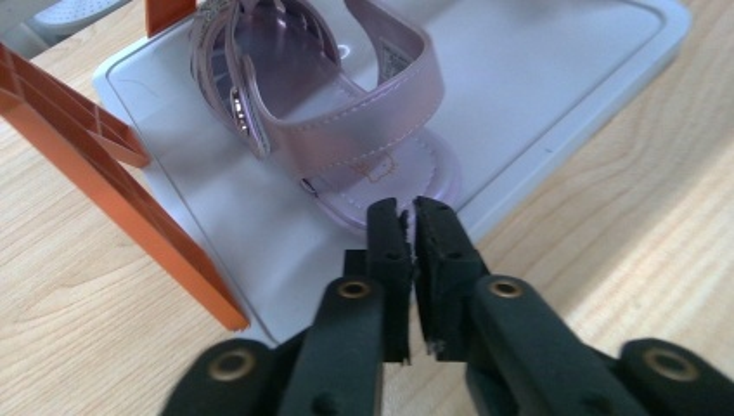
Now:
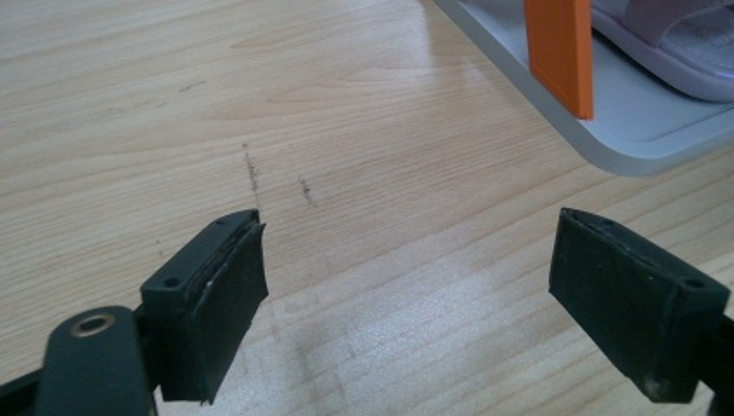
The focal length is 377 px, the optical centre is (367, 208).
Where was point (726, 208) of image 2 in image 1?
[418, 403]
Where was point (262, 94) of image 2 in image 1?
out of view
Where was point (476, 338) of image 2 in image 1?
out of view
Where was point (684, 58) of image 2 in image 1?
[337, 210]
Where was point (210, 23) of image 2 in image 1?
out of view
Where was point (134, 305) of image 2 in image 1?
out of view
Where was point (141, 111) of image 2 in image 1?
out of view
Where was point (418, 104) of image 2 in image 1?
[93, 336]
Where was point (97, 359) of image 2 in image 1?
on the gripper
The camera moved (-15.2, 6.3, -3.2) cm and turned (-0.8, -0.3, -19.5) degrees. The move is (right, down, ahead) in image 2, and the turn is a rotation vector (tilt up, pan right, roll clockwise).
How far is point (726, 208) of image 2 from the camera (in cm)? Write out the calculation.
Same point in image 1: (418, 403)
Lens distortion: small
With the camera's turn undone = (418, 403) rotated by (0.8, 0.3, 19.5) degrees = (353, 403)
Disparity in x = 353 − 726 = -373 px
Pixels from centre = 353 − 367 = -14 px
Depth = (focal length × move right − pixels from centre × move ahead) ÷ disparity = (377 × (-15.2) − (-14) × (-3.2)) ÷ (-373) = (-5730.4 − 44.8) ÷ (-373) = -5775.2 ÷ (-373) = 15.5 cm
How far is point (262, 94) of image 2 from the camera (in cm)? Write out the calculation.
Same point in image 1: out of view, so can't triangulate
Depth ≈ 19.9 cm
